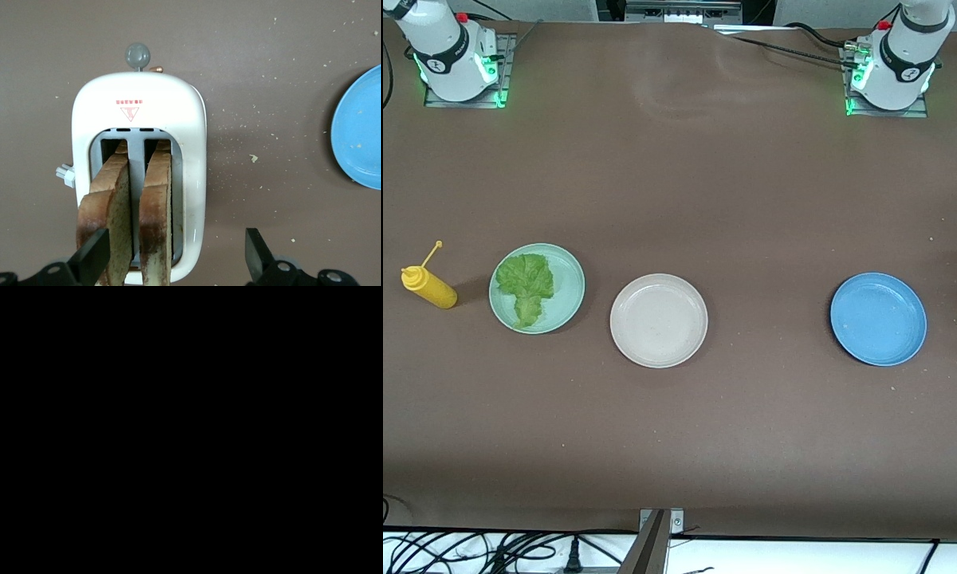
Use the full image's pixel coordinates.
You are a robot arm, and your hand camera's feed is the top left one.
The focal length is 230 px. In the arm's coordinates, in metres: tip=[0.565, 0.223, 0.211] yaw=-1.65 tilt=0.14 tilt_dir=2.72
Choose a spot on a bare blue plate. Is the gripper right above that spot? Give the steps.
Bare blue plate: at (363, 131)
Spot straight below the gripper: (184, 198)
Error right in the picture ~ 0.268 m
Error up in the picture ~ 0.034 m
Picture right, in the arm's axes = (cos(yaw), sin(yaw)) = (cos(-1.65), sin(-1.65)) = (-0.079, -0.997)
Picture up, in the arm's axes = (-sin(yaw), cos(yaw)) = (0.997, -0.079)
Move = error right * picture right + error up * picture up = 0.268 * (-0.079, -0.997) + 0.034 * (0.997, -0.079) = (0.013, -0.270) m
Goal = tip + move = (0.565, 0.223) + (0.013, -0.270) = (0.578, -0.047) m
Length of the move = sqrt(0.013**2 + (-0.270)**2) = 0.270 m
Lined up (within 0.02 m)? 0.270 >= 0.02, so no
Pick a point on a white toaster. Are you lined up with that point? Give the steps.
White toaster: at (178, 101)
Spot straight below the gripper: (184, 198)
Error right in the picture ~ -0.003 m
Error up in the picture ~ 0.090 m
Picture right, in the arm's axes = (cos(yaw), sin(yaw)) = (cos(-1.65), sin(-1.65)) = (-0.079, -0.997)
Picture up, in the arm's axes = (-sin(yaw), cos(yaw)) = (0.997, -0.079)
Move = error right * picture right + error up * picture up = -0.003 * (-0.079, -0.997) + 0.090 * (0.997, -0.079) = (0.090, -0.004) m
Goal = tip + move = (0.565, 0.223) + (0.090, -0.004) = (0.655, 0.219) m
Length of the move = sqrt(0.090**2 + (-0.004)**2) = 0.090 m
Lined up (within 0.02 m)? 0.090 >= 0.02, so no
